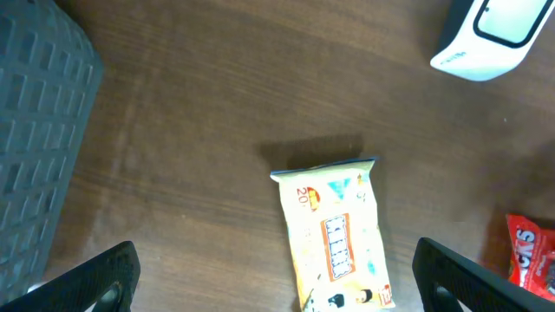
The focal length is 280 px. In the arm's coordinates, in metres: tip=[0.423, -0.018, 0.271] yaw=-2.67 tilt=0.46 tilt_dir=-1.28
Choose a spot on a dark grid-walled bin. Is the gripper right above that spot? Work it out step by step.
Dark grid-walled bin: at (50, 64)
Spot straight below the gripper: (258, 180)
Error right in the image ≈ -0.182 m
Error up in the image ≈ 0.111 m
Image right, in the arm's axes = (cos(yaw), sin(yaw)) = (cos(-2.67), sin(-2.67)) = (-0.891, -0.454)
Image up, in the arm's axes = (-sin(yaw), cos(yaw)) = (0.454, -0.891)
Move = error right × image right + error up × image up = -0.182 × (-0.891, -0.454) + 0.111 × (0.454, -0.891) = (0.213, -0.016) m
New position = tip + move = (0.423, -0.018) + (0.213, -0.016) = (0.636, -0.034) m
Length of the move = √(0.213² + (-0.016)²) = 0.214 m
Lined up (within 0.02 m)? 0.214 ≥ 0.02, so no
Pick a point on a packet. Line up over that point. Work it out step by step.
Packet: at (326, 194)
Spot straight below the gripper: (258, 180)
Error right in the image ≈ 0.082 m
Error up in the image ≈ -0.015 m
Image right, in the arm's axes = (cos(yaw), sin(yaw)) = (cos(-2.67), sin(-2.67)) = (-0.891, -0.454)
Image up, in the arm's axes = (-sin(yaw), cos(yaw)) = (0.454, -0.891)
Move = error right × image right + error up × image up = 0.082 × (-0.891, -0.454) + (-0.015) × (0.454, -0.891) = (-0.080, -0.024) m
New position = tip + move = (0.423, -0.018) + (-0.080, -0.024) = (0.343, -0.042) m
Length of the move = √((-0.080)² + (-0.024)²) = 0.084 m
Lined up to begin with (within 0.02 m)? 0.084 ≥ 0.02, so no
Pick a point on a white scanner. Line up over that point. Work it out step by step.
White scanner: at (492, 29)
Spot straight below the gripper: (258, 180)
Error right in the image ≈ 0.273 m
Error up in the image ≈ 0.185 m
Image right, in the arm's axes = (cos(yaw), sin(yaw)) = (cos(-2.67), sin(-2.67)) = (-0.891, -0.454)
Image up, in the arm's axes = (-sin(yaw), cos(yaw)) = (0.454, -0.891)
Move = error right × image right + error up × image up = 0.273 × (-0.891, -0.454) + 0.185 × (0.454, -0.891) = (-0.159, -0.289) m
New position = tip + move = (0.423, -0.018) + (-0.159, -0.289) = (0.264, -0.307) m
Length of the move = √((-0.159)² + (-0.289)²) = 0.330 m
Lined up to begin with (within 0.02 m)? 0.330 ≥ 0.02, so no
